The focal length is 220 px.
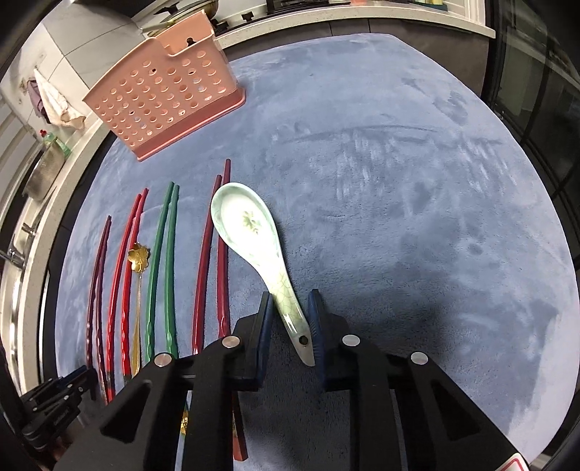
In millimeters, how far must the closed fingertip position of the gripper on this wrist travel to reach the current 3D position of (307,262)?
27

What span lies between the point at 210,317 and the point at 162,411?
97 millimetres

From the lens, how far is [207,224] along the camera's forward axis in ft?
0.547

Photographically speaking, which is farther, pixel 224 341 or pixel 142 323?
pixel 142 323

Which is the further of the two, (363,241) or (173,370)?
(363,241)

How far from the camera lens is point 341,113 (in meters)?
0.183

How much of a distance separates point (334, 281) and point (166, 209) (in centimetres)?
17.0

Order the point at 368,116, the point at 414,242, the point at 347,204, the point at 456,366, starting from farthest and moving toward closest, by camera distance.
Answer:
the point at 368,116 > the point at 347,204 > the point at 414,242 > the point at 456,366

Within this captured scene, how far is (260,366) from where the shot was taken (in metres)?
0.068

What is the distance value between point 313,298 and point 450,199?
0.369ft

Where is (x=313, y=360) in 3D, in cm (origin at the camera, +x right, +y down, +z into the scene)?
(1.1, 6.3, 10.9)

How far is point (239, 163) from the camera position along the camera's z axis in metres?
0.188

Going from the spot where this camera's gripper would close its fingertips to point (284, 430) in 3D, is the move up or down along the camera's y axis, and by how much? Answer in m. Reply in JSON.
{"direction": "down", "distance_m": 0.070}

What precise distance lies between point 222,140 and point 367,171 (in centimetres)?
15.5

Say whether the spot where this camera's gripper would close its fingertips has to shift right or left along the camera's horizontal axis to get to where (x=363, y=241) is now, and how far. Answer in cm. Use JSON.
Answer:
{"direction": "right", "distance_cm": 4.2}

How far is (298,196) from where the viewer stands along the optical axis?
0.511 feet

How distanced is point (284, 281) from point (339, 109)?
170mm

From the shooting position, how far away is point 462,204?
11.8 cm

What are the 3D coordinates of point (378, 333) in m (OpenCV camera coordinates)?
(0.046, 0.048, 0.106)

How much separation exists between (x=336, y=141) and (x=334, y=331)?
0.147m

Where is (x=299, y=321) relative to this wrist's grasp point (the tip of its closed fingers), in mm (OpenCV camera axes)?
(3, 6, -12)

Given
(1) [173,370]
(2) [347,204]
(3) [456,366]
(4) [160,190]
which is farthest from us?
(4) [160,190]

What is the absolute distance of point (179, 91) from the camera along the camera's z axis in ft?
0.635

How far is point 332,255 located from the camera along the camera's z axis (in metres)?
0.131

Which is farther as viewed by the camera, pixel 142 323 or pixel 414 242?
pixel 142 323

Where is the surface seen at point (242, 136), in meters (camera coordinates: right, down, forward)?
(-0.049, -0.108, 0.205)

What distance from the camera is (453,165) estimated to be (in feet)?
0.430
